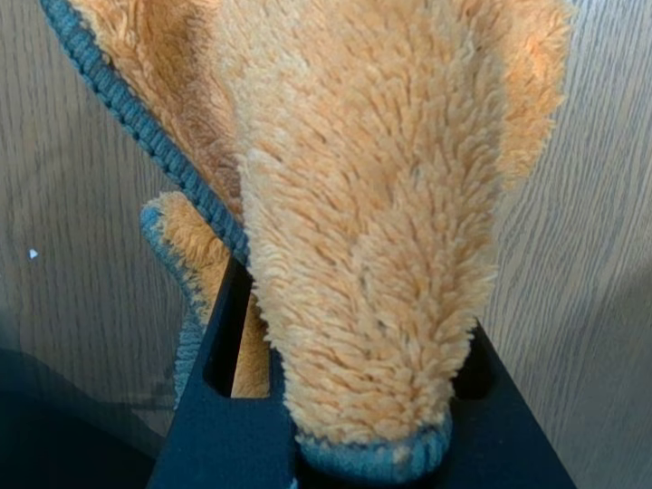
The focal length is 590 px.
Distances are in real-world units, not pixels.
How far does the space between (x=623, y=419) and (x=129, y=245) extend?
0.46m

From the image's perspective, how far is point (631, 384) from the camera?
1.756 ft

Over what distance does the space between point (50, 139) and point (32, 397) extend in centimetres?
25.4

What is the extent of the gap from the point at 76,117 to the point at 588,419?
50.6cm

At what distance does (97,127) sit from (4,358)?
9.57 inches

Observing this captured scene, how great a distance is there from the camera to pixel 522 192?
1.447ft

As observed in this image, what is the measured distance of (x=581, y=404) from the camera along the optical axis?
0.54 m

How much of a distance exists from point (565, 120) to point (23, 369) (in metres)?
0.49

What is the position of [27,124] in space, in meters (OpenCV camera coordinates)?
(-0.220, -0.088, 0.412)

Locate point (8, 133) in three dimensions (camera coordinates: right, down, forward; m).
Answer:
(-0.236, -0.082, 0.415)

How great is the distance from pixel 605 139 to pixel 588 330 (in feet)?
0.55

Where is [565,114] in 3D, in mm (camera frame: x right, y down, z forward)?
(162, -89, 414)

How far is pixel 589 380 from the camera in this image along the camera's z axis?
20.88 inches

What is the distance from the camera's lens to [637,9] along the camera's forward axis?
0.39 metres

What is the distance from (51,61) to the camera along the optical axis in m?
0.39

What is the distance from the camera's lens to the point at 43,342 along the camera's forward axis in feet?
1.64

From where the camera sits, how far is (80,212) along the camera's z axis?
0.44m

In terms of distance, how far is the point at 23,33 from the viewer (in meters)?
0.38
